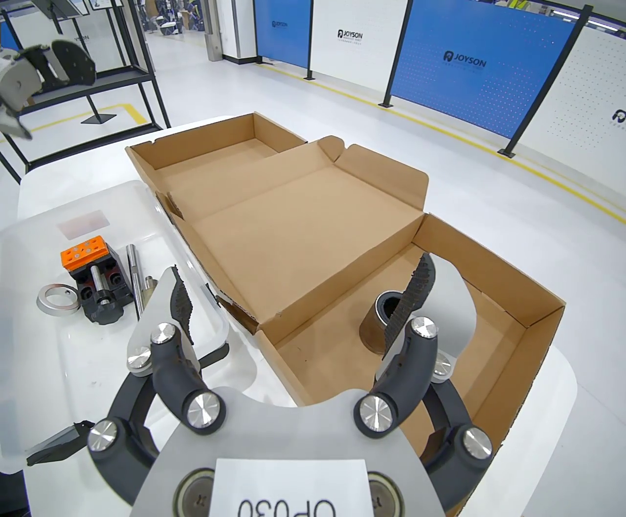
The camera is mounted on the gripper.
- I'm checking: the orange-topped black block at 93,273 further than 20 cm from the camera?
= yep
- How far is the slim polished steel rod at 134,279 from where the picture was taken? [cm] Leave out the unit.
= 34.5
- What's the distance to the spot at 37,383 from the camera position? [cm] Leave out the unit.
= 25.9
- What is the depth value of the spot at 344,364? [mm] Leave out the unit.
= 281
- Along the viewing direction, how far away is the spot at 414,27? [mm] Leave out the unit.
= 2217
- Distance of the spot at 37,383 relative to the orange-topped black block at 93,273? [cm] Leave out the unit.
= 14.2
